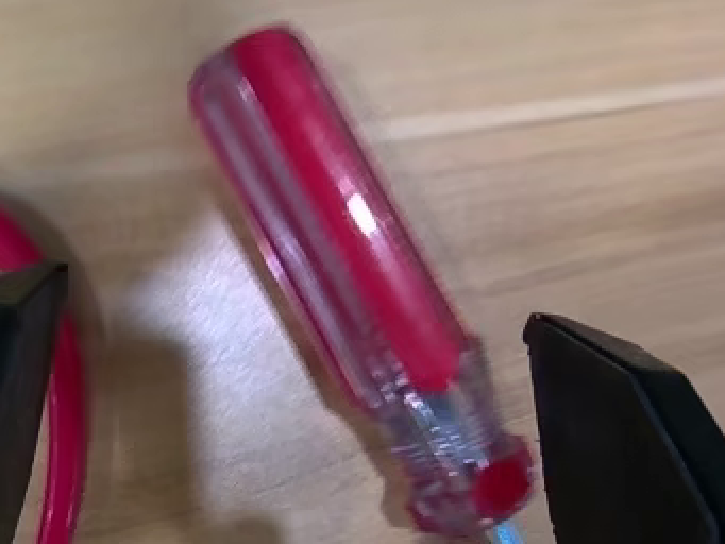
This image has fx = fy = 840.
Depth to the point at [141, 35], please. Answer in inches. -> 5.8 in
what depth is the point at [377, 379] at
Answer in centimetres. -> 13.2 cm
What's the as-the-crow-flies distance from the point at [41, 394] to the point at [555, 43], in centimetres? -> 11.4 cm
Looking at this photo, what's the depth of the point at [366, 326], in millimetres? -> 131 mm
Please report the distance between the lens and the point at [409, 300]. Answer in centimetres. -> 13.0 cm
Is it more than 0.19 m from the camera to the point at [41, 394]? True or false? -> False
